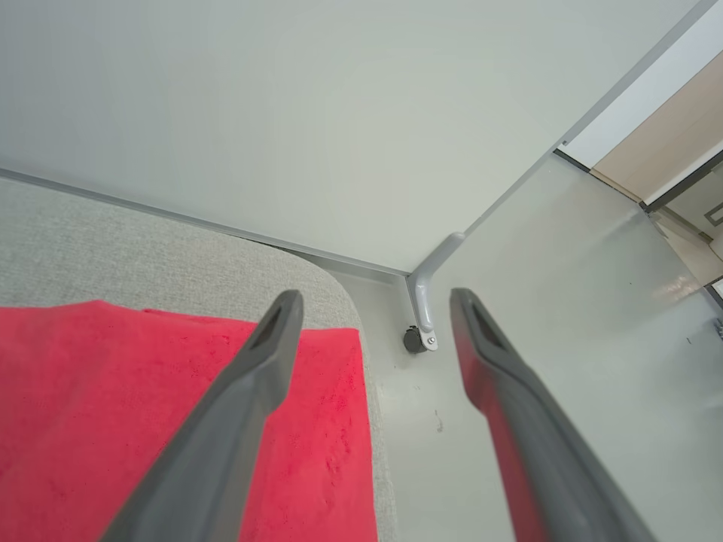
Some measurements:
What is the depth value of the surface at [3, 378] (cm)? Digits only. 15.6
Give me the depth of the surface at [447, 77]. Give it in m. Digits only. 0.539
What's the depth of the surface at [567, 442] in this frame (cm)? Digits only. 6.2
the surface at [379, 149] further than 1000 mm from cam nope
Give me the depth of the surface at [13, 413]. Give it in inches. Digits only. 5.9
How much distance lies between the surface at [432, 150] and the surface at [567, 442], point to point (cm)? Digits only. 60.2
